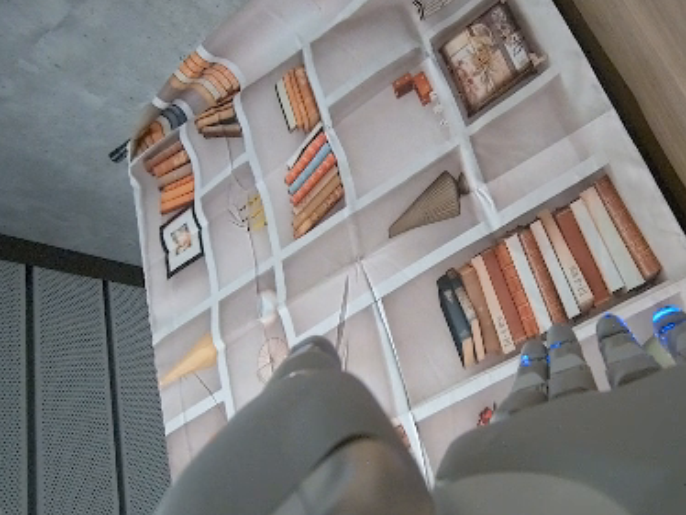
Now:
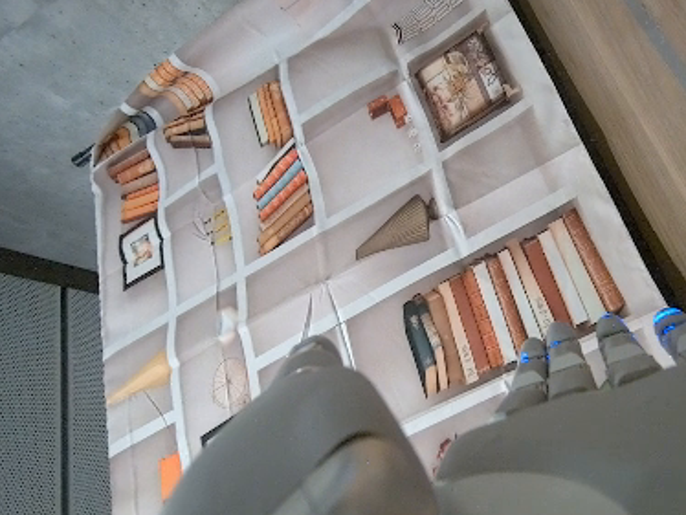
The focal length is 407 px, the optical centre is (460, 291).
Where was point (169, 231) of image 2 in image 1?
[206, 220]
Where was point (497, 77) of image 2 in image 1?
[523, 47]
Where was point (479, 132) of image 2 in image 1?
[506, 104]
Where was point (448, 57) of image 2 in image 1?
[472, 30]
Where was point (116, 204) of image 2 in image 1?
[154, 196]
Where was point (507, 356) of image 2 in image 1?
[542, 325]
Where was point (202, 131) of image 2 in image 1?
[232, 120]
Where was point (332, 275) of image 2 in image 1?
[366, 255]
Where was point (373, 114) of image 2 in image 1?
[398, 93]
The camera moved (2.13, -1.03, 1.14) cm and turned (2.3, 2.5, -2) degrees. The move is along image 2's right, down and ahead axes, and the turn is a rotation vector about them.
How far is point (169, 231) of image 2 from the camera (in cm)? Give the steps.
In image 1: (206, 220)
Lens distortion: small
Corrected for the turn = (206, 220) rotated by (-2.3, -2.5, 2) degrees = (185, 226)
Parallax in x = 185 - 169 = 16 px
Pixels from centre = 185 - 460 = -275 px
Depth = (focal length · move right - pixels from centre · move ahead) / parallax = (407 · 2.13 - (-275) · 1.14) / 16 = (866.91 - (-313.5)) / 16 = 1180.41 / 16 = 73.8 cm
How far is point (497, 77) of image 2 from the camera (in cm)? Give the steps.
In image 1: (523, 47)
Lens distortion: small, but non-square pixels can throw off triangulation
Estimated depth ≈ 59.3 cm
